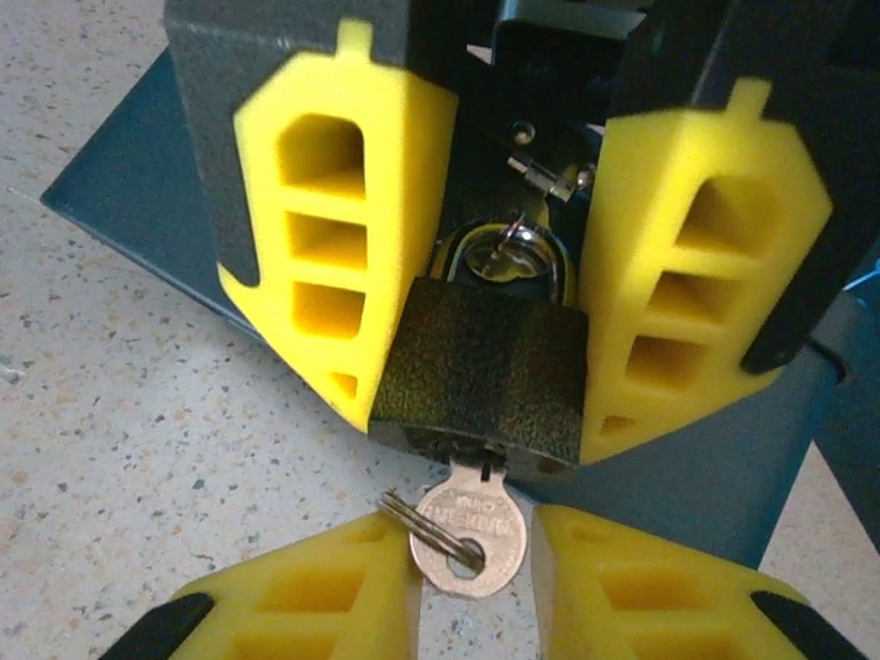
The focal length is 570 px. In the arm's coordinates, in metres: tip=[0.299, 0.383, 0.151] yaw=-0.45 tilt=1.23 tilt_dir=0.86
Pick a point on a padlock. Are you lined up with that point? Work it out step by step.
Padlock: at (480, 375)
Where the gripper would land if lowered vertically: (477, 533)
Error right in the image ≈ -0.015 m
Error up in the image ≈ 0.013 m
Image right, in the arm's axes = (cos(yaw), sin(yaw)) = (cos(-0.45), sin(-0.45)) = (0.900, -0.435)
Image up, in the arm's axes = (-sin(yaw), cos(yaw)) = (0.435, 0.900)
Move = error right · image right + error up · image up = -0.015 · (0.900, -0.435) + 0.013 · (0.435, 0.900) = (-0.008, 0.018) m
Target = tip + move = (0.299, 0.383) + (-0.008, 0.018) = (0.291, 0.401) m
Length of the move = √((-0.008)² + 0.018²) = 0.01970 m
Lined up (within 0.02 m)? 0.01970 < 0.02, so yes
